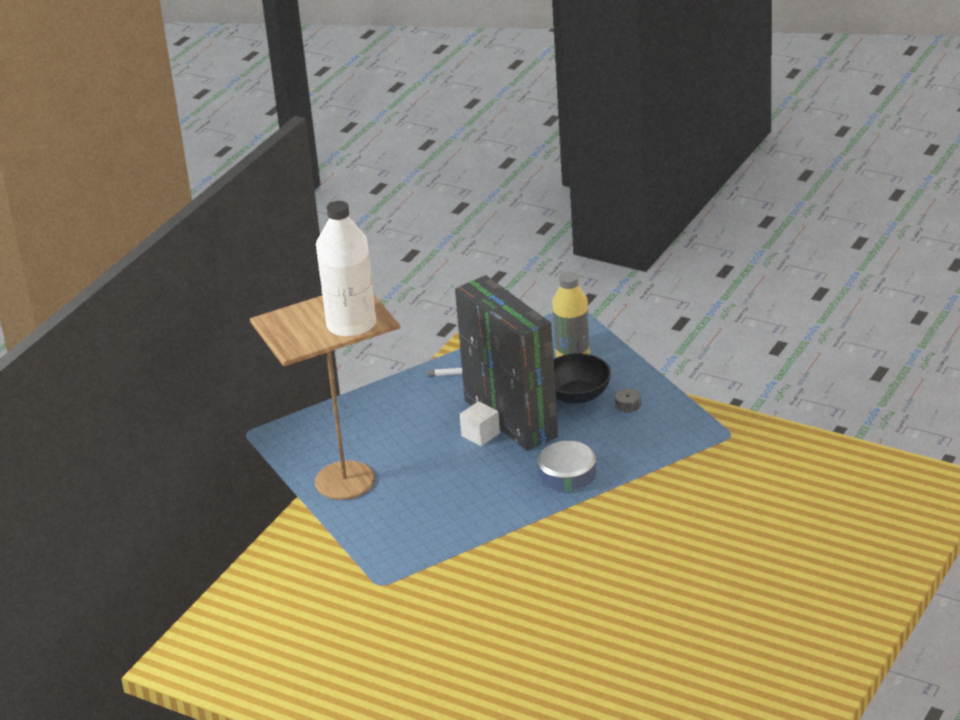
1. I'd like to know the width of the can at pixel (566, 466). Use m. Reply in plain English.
0.08m
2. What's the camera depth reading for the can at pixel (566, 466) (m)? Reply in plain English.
I'd estimate 3.34m.
